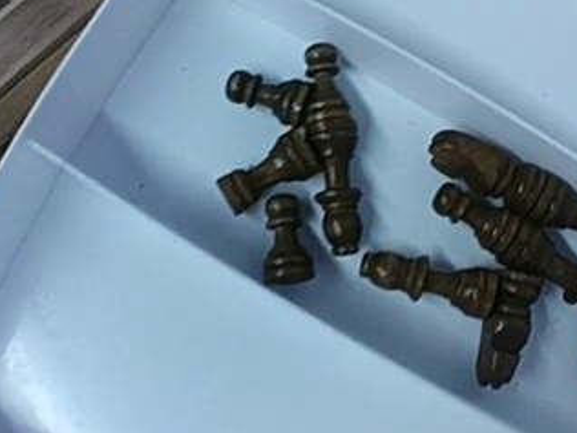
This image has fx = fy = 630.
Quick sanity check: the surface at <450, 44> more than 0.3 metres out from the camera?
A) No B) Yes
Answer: A)
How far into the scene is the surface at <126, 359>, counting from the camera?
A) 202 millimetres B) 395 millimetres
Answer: A)
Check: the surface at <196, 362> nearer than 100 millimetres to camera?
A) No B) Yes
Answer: A)
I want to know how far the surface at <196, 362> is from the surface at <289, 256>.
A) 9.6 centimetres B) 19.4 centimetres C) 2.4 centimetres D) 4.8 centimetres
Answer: D)
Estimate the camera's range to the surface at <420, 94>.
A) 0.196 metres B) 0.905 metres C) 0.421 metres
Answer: A)
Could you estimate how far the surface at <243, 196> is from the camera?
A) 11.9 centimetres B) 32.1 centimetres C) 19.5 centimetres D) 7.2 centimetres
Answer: C)
